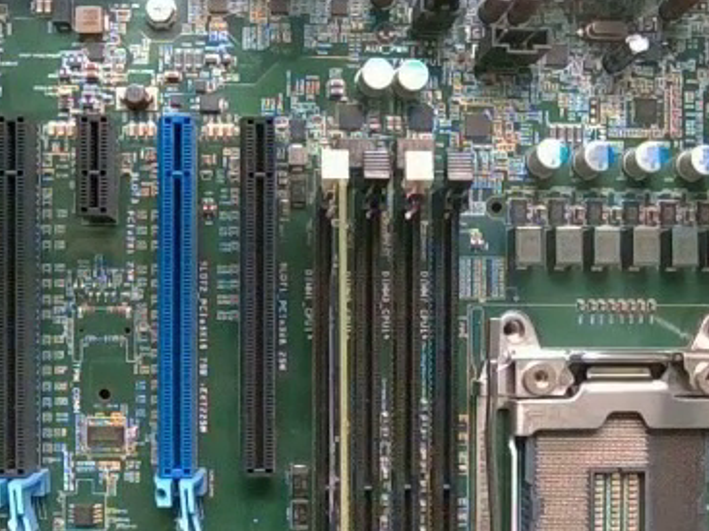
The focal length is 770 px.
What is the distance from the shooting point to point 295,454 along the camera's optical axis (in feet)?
0.643

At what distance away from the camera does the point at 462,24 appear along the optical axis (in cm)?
21.0

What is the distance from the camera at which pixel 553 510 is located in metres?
0.200

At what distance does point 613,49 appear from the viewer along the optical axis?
0.214 metres

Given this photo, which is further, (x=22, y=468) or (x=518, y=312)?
(x=518, y=312)

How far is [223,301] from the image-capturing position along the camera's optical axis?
19.7 centimetres

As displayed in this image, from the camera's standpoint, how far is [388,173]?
18.4 centimetres

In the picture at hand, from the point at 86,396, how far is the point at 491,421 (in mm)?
106

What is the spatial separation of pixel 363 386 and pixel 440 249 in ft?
0.135

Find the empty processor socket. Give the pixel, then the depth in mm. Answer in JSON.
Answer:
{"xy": [626, 502], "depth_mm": 203}

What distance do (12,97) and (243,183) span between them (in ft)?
0.211

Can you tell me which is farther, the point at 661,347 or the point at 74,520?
the point at 661,347

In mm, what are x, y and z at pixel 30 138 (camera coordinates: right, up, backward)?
(-81, 32, -188)

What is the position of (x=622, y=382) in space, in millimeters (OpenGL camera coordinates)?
(70, -31, -204)

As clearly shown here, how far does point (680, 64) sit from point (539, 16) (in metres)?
0.041

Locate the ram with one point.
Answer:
(345, 398)

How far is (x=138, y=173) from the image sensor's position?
7.75 inches

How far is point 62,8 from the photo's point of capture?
0.648ft
